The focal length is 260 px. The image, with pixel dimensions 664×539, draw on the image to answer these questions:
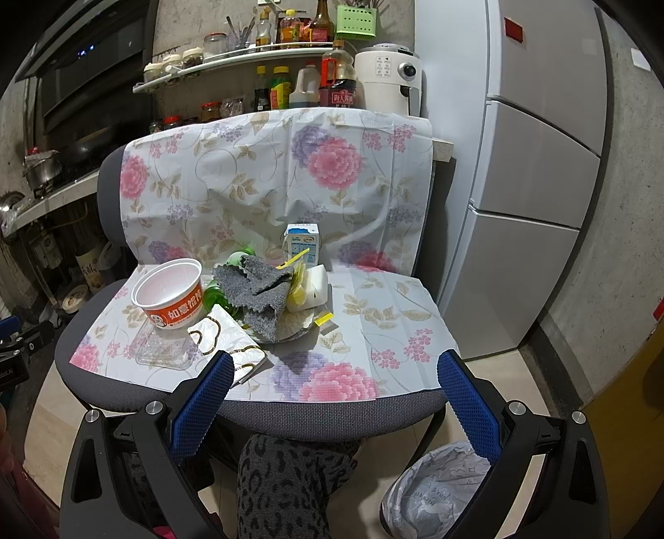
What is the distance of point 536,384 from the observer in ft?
2.490

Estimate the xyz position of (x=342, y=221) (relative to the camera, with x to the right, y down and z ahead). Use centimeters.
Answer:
(1.7, -13.0, 53.9)

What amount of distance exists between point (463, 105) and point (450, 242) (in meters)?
0.383

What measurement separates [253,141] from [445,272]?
1.969 ft

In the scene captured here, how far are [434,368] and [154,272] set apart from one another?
527 millimetres

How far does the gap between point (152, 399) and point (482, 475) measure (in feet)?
2.220

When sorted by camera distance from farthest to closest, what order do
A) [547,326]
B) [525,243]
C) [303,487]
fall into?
1. [547,326]
2. [525,243]
3. [303,487]

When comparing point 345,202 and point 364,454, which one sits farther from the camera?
point 364,454

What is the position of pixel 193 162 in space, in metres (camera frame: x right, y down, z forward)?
(-0.303, -0.257, 0.445)

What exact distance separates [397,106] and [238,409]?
0.826 meters

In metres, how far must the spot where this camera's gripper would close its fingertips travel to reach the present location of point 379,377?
0.246

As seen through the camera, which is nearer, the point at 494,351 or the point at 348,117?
the point at 348,117

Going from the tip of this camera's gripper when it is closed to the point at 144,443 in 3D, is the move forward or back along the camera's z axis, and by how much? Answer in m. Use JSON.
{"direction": "back", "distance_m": 0.083}

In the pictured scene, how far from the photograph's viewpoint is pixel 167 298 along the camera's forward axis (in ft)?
1.420

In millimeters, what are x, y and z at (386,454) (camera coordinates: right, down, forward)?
(153, 510, 623)

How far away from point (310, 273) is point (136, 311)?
403mm

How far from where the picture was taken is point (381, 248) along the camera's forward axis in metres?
0.578

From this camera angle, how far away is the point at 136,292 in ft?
1.182

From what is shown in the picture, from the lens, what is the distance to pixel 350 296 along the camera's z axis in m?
0.505

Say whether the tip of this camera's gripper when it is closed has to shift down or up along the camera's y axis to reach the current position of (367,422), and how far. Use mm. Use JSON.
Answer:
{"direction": "down", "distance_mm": 148}

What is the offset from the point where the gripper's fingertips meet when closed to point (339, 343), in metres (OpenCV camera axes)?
(0.006, 0.061, 0.273)

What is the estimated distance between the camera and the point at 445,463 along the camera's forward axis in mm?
424

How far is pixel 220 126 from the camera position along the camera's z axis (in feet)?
1.446

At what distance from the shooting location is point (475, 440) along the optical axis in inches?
2.59

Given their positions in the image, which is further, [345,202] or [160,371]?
[345,202]

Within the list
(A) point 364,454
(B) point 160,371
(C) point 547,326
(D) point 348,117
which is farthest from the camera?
(C) point 547,326

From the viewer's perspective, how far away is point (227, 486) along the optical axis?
52.2 centimetres
